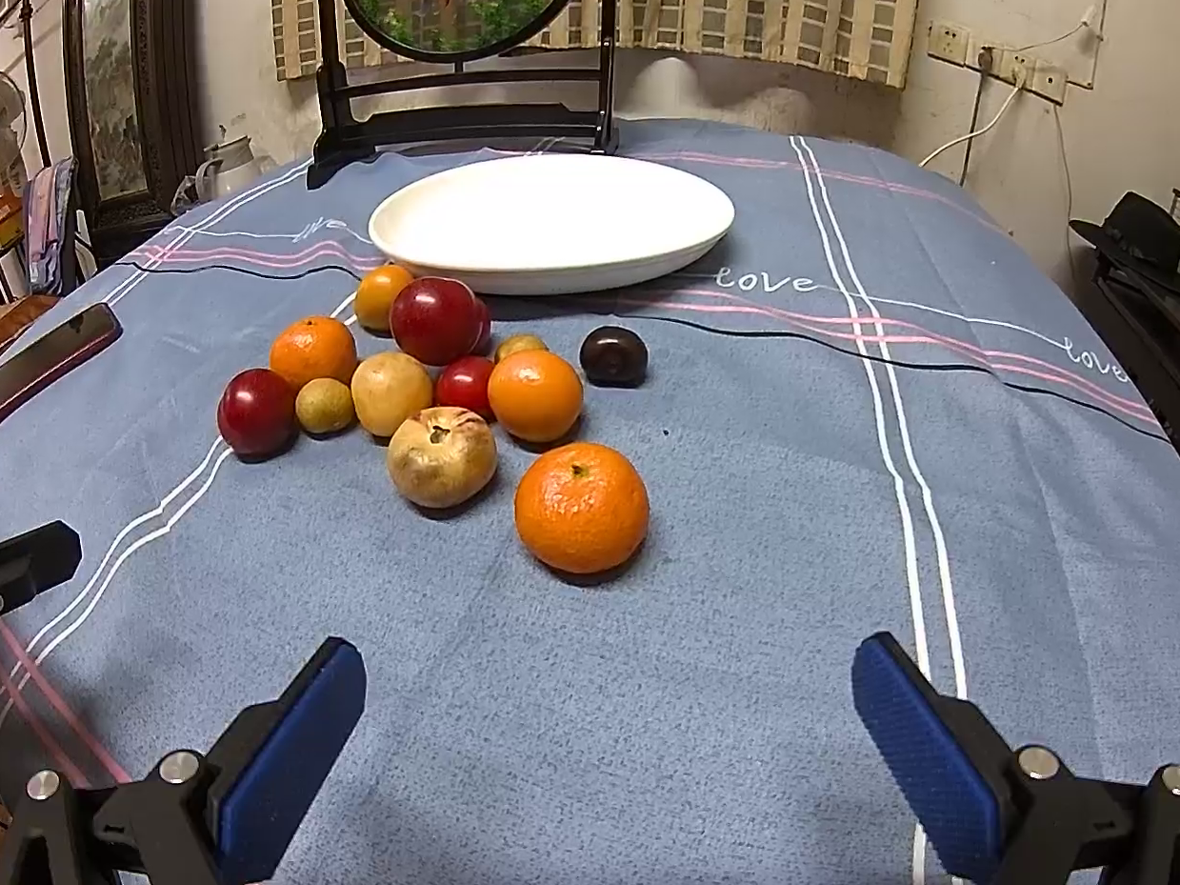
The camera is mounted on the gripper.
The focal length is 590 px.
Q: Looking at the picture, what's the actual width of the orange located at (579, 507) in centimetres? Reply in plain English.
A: The true width of the orange located at (579, 507) is 4.3 centimetres.
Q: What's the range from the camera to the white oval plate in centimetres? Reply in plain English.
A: In this image, the depth of the white oval plate is roughly 41.4 centimetres.
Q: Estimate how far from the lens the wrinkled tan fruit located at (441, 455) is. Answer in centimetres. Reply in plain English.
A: In this image, the depth of the wrinkled tan fruit located at (441, 455) is roughly 20.2 centimetres.
